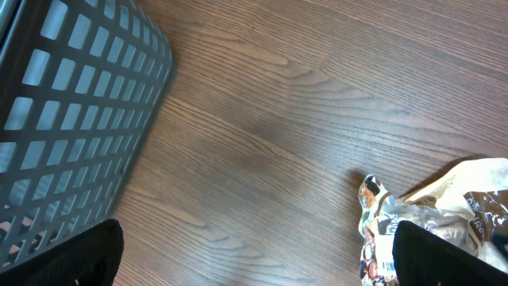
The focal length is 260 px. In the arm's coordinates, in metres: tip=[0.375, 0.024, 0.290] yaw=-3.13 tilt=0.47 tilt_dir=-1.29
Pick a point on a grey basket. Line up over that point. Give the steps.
Grey basket: pixel (89, 64)
Going straight down, the gripper lands at: (280, 165)
Offset right in the picture: about -0.172 m
Offset up in the picture: about 0.105 m
Picture right, in the arm's axes = (cos(yaw), sin(yaw)) = (cos(-3.13), sin(-3.13)) = (-1.000, -0.012)
Picture up, in the arm's axes = (-sin(yaw), cos(yaw)) = (0.012, -1.000)
Move = offset right * picture right + offset up * picture up = -0.172 * (-1.000, -0.012) + 0.105 * (0.012, -1.000) = (0.173, -0.103) m
Goal = tip + move = (0.375, 0.024) + (0.173, -0.103) = (0.548, -0.079) m
Distance to move = sqrt(0.173^2 + (-0.103)^2) = 0.201 m
Lined up before the move (within 0.02 m)? 0.201 >= 0.02, so no
